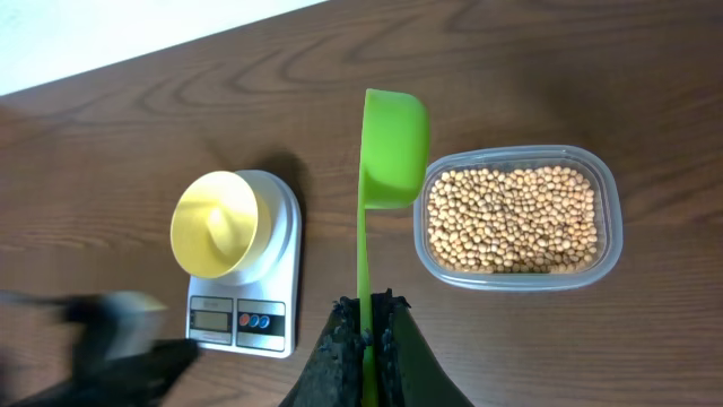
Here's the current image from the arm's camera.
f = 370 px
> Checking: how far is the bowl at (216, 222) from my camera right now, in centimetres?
approximately 44.6 cm
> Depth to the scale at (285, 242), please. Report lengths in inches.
approximately 16.7 in
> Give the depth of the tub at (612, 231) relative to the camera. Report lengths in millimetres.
approximately 274 mm
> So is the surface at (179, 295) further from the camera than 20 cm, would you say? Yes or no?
yes
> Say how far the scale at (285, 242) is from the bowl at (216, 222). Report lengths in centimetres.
approximately 9.4 cm
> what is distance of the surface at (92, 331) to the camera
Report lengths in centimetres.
approximately 29.1 cm
